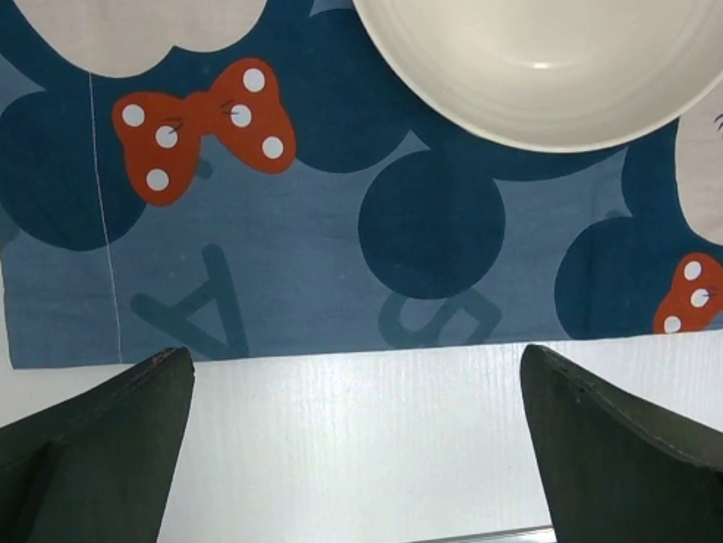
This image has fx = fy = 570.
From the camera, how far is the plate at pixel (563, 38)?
That's 271 millimeters.
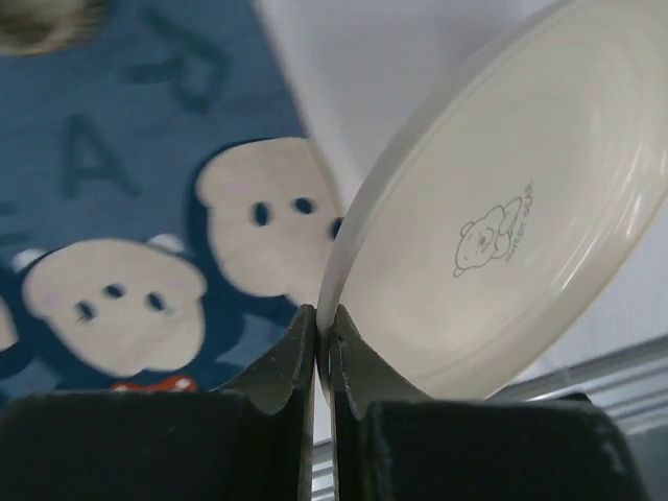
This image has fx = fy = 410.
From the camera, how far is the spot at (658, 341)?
That's 363 millimeters.
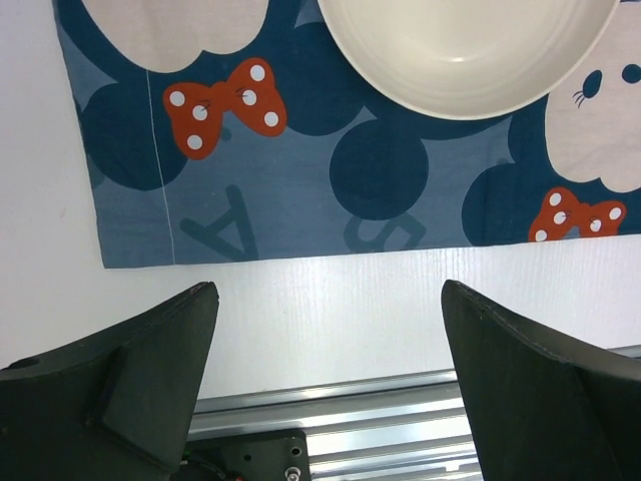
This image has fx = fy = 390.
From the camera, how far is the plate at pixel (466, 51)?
That's 266 millimeters.
